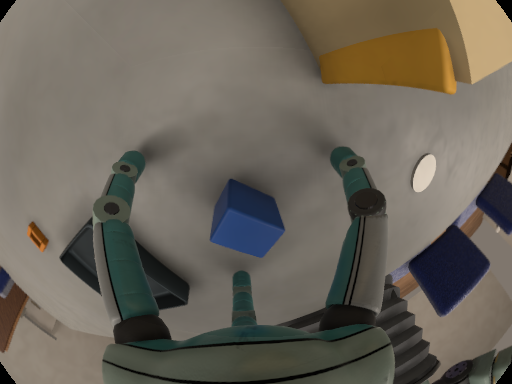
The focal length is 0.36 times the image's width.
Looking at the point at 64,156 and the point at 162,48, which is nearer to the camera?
the point at 162,48

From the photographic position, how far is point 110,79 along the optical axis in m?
0.085

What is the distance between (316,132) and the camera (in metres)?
0.123

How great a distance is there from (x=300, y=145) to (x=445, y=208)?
305mm

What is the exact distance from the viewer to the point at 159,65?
8.9cm

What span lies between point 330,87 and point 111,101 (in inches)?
6.16

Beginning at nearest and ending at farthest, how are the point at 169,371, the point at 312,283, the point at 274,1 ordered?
the point at 169,371
the point at 274,1
the point at 312,283

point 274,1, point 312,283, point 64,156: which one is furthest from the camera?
point 312,283

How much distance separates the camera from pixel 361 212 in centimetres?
6.7

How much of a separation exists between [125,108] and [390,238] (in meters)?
0.317

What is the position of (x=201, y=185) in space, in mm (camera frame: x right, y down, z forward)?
(-41, -5, 135)

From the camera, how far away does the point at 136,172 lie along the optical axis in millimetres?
88

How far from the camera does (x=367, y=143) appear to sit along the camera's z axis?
130 mm

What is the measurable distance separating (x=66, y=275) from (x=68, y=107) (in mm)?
328

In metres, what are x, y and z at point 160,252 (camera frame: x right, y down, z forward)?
(-0.099, 0.063, 0.167)

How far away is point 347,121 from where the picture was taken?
120 millimetres

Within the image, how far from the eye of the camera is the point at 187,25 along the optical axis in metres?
0.077

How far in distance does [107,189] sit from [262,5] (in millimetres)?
139

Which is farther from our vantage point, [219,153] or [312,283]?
[312,283]

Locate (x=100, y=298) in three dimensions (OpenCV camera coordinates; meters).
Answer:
(-0.304, 0.208, 0.227)

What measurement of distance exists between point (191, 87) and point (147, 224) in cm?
12.3

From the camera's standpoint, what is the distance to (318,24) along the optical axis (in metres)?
0.066

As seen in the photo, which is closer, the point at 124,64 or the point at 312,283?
the point at 124,64
